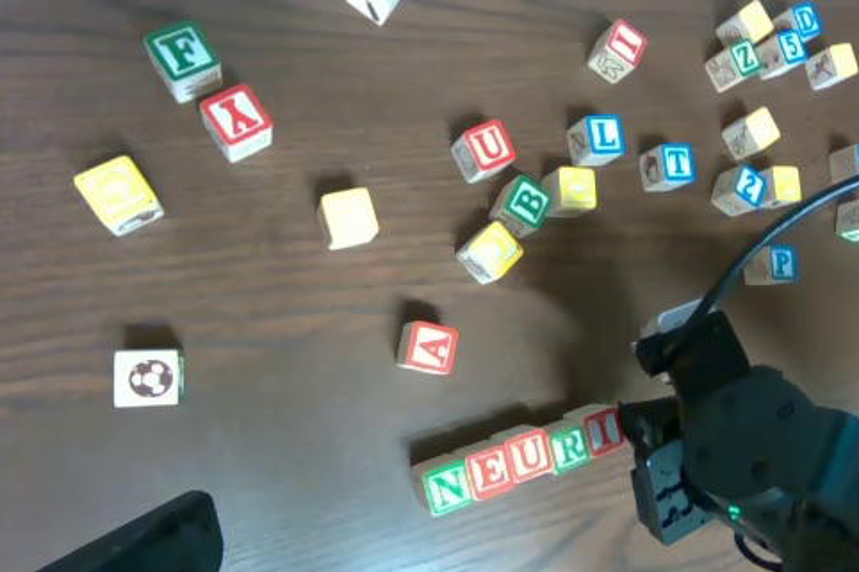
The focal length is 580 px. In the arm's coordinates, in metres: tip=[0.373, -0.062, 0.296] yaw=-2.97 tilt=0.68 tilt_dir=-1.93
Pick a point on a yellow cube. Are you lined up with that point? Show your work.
Yellow cube: pixel (346, 216)
Spot straight below the gripper: (312, 423)
Gap right in the image ~ 0.011 m
Gap up in the image ~ 0.130 m
Image right, in the arm's axes = (cos(yaw), sin(yaw)) = (cos(-2.97), sin(-2.97)) = (-0.985, -0.171)
Image up, in the arm's axes = (-sin(yaw), cos(yaw)) = (0.171, -0.985)
Move = gap right * image right + gap up * image up = 0.011 * (-0.985, -0.171) + 0.130 * (0.171, -0.985) = (0.011, -0.130) m
Goal = tip + move = (0.373, -0.062) + (0.011, -0.130) = (0.384, -0.192) m
Length of the move = sqrt(0.011**2 + (-0.130)**2) = 0.130 m
Lined up (within 0.02 m)? 0.130 >= 0.02, so no
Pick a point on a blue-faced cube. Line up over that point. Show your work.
Blue-faced cube: pixel (667, 163)
Spot straight below the gripper: (312, 423)
Gap right in the image ~ 0.257 m
Gap up in the image ~ 0.203 m
Image right, in the arm's axes = (cos(yaw), sin(yaw)) = (cos(-2.97), sin(-2.97)) = (-0.985, -0.171)
Image up, in the arm's axes = (-sin(yaw), cos(yaw)) = (0.171, -0.985)
Move = gap right * image right + gap up * image up = 0.257 * (-0.985, -0.171) + 0.203 * (0.171, -0.985) = (-0.218, -0.244) m
Goal = tip + move = (0.373, -0.062) + (-0.218, -0.244) = (0.155, -0.306) m
Length of the move = sqrt((-0.218)**2 + (-0.244)**2) = 0.327 m
Already lined up (within 0.02 m)? 0.327 >= 0.02, so no
